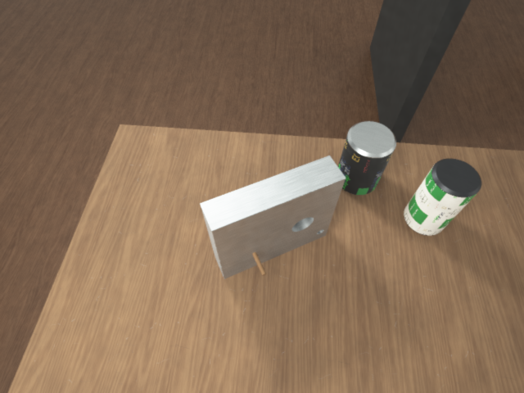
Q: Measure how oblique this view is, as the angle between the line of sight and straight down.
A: Approximately 33 degrees.
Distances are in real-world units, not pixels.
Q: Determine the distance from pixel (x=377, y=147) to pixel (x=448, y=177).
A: Approximately 10.4 cm.
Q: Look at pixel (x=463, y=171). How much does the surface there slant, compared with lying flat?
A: Approximately 0 degrees.
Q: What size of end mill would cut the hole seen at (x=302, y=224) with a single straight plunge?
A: Approximately 3.4 cm.
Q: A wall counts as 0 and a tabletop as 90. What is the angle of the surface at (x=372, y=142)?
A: Approximately 90 degrees.
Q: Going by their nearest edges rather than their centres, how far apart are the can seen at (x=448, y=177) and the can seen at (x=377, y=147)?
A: Approximately 5.8 cm.
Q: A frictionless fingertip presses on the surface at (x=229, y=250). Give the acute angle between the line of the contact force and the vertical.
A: Approximately 90 degrees.
